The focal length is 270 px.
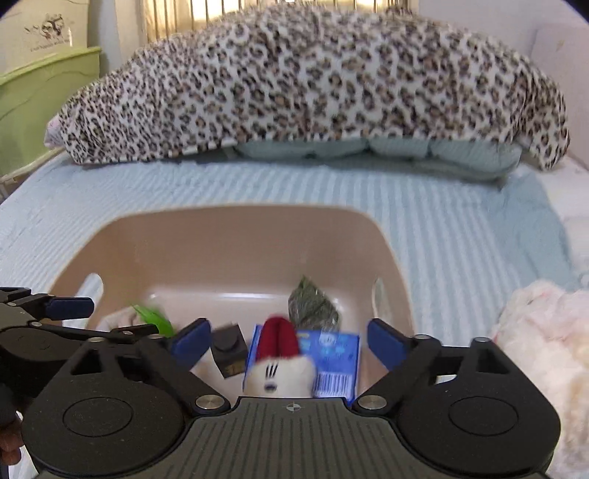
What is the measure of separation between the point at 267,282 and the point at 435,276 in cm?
21.8

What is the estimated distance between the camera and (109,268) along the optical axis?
26.9 cm

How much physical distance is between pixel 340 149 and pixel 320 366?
505 millimetres

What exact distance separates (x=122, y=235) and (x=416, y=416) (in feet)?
1.059

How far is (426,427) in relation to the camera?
45 millimetres

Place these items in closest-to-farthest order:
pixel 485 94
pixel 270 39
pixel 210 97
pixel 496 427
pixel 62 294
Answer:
pixel 496 427 < pixel 62 294 < pixel 485 94 < pixel 270 39 < pixel 210 97

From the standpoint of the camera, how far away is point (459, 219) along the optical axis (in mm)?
420

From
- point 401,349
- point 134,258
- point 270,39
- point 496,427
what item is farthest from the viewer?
point 270,39

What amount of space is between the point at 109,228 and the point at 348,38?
518mm

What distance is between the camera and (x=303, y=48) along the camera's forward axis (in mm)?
417

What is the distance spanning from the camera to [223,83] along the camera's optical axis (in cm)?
47.0

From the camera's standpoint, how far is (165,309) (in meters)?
0.312

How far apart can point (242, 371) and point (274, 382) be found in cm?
8.2

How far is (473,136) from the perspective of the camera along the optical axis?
417 mm

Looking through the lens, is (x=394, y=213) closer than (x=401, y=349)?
No

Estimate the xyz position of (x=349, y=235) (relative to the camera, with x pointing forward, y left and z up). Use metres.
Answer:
(0.262, -0.054, 0.023)

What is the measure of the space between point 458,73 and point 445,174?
0.792 ft

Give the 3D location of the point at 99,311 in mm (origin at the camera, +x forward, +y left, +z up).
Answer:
(248, 216, -58)

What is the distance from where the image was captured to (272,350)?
8.18 inches

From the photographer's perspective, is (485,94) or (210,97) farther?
(210,97)

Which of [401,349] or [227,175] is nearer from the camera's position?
[401,349]

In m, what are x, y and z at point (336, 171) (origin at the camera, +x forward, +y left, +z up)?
(0.551, -0.090, 0.181)

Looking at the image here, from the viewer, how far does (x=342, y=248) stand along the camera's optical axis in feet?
0.901
